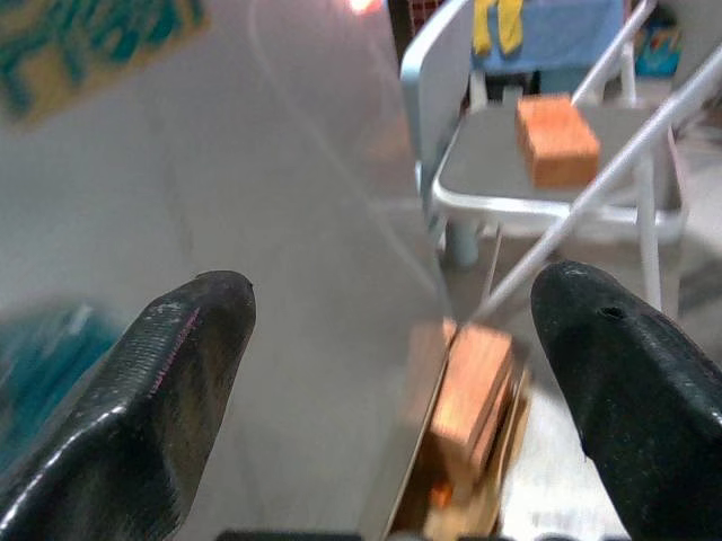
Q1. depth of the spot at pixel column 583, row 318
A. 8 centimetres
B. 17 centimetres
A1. A

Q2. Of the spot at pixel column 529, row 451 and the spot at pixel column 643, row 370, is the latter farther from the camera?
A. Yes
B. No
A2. B

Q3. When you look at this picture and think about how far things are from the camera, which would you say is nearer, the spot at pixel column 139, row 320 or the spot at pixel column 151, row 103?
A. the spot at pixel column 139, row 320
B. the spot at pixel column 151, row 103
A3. A

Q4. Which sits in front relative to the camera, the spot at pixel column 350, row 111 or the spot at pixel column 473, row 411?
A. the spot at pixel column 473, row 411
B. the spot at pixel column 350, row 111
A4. B

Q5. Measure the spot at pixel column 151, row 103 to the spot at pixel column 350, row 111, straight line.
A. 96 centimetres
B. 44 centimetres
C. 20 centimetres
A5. C

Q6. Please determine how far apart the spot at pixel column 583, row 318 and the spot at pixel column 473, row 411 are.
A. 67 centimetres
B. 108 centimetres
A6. A

